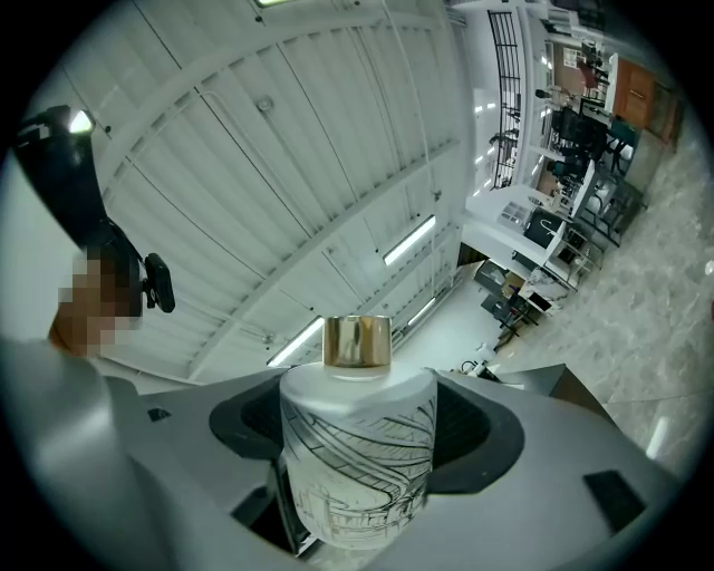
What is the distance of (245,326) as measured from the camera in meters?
2.043

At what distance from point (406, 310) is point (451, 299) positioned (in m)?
2.187

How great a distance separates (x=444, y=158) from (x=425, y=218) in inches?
44.62

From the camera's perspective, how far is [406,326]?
5693mm

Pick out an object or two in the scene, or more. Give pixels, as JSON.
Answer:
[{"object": "frosted white bottle", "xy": [358, 446]}]

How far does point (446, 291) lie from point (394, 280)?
3.414 metres

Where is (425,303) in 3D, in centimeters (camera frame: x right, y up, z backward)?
(210.0, -48.9, -526.2)

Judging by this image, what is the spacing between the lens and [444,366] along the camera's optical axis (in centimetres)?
489.3

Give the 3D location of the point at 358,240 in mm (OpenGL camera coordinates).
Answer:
(-29, 714, -2429)

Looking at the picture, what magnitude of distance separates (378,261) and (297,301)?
5.089 feet

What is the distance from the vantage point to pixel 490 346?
451.1 centimetres

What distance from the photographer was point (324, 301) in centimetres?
280.3

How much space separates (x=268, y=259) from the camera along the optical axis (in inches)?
70.42

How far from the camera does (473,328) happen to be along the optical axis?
510.7 centimetres

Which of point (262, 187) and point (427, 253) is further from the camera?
point (427, 253)

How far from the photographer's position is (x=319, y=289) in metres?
2.561

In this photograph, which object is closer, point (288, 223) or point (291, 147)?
point (291, 147)

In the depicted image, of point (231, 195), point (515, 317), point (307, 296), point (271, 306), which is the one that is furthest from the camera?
point (515, 317)
